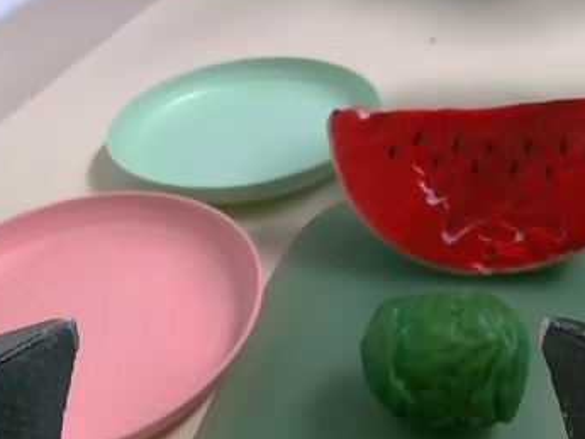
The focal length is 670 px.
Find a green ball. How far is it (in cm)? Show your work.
Location: (445, 356)
Edge pixels: (362, 361), (528, 361)
Apparent size = 528 - 362 = 166 px
True size ≈ 5.8 cm
Distance from the camera = focal length * true size / apparent size = 670 * 5.8 / 166 = 23.4 cm
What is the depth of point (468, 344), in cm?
22.8
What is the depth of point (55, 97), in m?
0.603
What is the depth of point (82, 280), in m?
0.372
